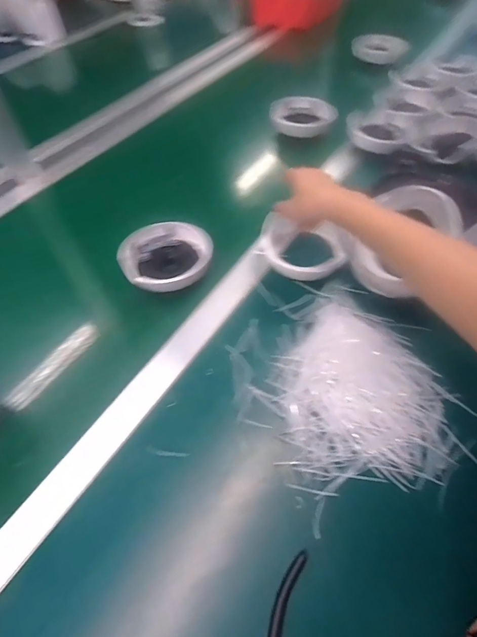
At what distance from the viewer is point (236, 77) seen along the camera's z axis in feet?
3.25

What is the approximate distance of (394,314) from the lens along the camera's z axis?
0.49m

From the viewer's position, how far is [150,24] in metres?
1.17

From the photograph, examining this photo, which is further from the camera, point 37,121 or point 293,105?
point 37,121

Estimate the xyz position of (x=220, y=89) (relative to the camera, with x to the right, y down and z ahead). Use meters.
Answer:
(-0.051, -0.630, 0.995)

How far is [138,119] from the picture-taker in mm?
912

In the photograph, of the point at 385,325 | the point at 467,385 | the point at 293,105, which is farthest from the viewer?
the point at 293,105

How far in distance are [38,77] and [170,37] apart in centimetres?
45.2

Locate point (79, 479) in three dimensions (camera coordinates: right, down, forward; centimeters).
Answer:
(-16.1, 16.3, 36.7)

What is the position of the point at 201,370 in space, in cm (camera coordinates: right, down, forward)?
(-4.3, 6.1, 42.8)

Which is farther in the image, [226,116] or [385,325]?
[226,116]

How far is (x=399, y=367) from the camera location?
0.43 meters

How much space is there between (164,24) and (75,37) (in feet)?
0.94

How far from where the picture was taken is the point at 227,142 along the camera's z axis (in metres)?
1.09

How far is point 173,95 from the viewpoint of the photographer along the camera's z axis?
0.96 m

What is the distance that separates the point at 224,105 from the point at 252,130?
0.11 m

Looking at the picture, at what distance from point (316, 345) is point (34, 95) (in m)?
1.22

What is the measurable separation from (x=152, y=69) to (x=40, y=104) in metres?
0.39

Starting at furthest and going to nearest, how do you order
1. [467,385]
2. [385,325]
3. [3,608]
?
1. [385,325]
2. [467,385]
3. [3,608]

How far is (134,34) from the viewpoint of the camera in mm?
1169

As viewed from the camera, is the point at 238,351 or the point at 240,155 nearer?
the point at 238,351

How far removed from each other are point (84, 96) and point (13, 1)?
0.889 feet

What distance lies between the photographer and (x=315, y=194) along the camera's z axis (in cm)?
41.0
